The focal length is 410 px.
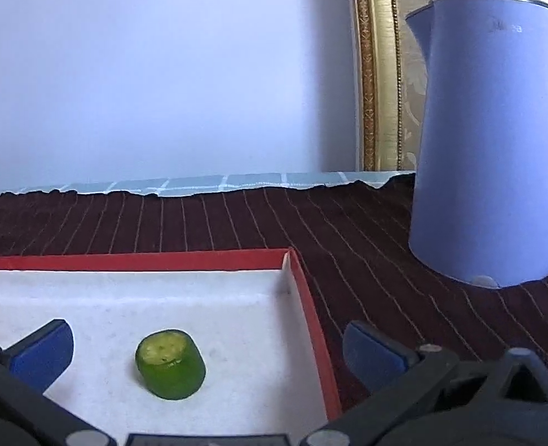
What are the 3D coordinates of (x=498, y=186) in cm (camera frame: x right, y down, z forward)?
(17.1, -2.7, 27.8)

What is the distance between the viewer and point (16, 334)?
0.235 meters

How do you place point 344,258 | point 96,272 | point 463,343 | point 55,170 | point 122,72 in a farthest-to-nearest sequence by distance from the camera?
point 55,170 → point 122,72 → point 344,258 → point 96,272 → point 463,343

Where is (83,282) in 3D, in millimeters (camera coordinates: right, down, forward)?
(-142, 45, 283)

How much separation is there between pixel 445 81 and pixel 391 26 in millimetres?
417

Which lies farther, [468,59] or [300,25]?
[300,25]

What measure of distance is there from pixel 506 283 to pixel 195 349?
0.244m

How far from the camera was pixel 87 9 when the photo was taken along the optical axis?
2.537 feet

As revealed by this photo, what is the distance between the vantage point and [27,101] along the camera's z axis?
2.812 feet

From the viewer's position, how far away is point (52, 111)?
863 millimetres

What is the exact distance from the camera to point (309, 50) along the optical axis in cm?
77.1

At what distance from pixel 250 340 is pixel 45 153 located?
892 mm

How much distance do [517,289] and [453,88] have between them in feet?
0.521

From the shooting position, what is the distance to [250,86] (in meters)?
0.810

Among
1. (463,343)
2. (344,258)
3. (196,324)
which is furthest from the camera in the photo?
(344,258)

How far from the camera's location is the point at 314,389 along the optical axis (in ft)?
0.602

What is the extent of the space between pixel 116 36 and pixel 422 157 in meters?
0.739

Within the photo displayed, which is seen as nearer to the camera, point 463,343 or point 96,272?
point 463,343

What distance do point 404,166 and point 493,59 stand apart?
47.5cm

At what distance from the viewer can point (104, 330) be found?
0.812 feet

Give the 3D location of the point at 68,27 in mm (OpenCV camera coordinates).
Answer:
(-462, -460, 790)

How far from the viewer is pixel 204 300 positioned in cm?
28.7

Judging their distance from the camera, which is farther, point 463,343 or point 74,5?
point 74,5
